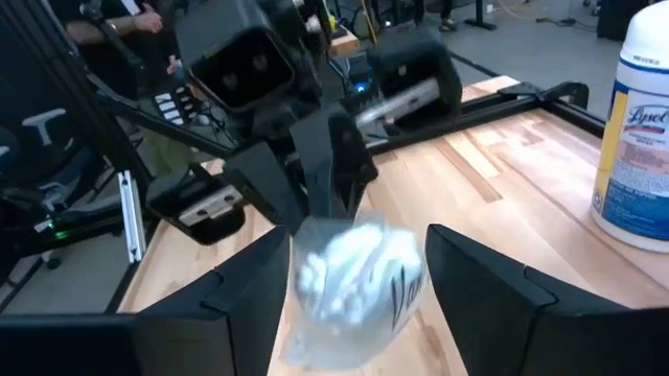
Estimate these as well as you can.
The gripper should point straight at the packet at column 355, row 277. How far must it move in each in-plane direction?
Left 0.1 in and down 0.3 in.
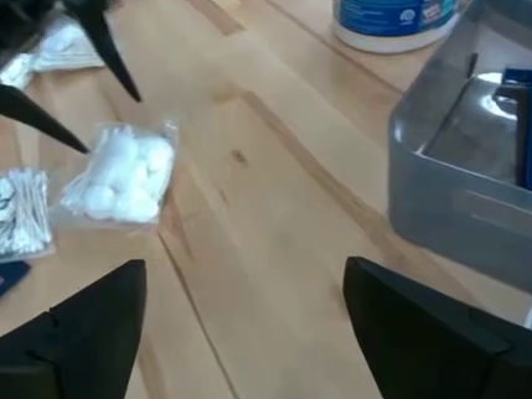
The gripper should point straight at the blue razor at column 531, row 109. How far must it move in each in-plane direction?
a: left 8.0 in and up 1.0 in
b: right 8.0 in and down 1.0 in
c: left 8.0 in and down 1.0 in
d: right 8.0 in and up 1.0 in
d
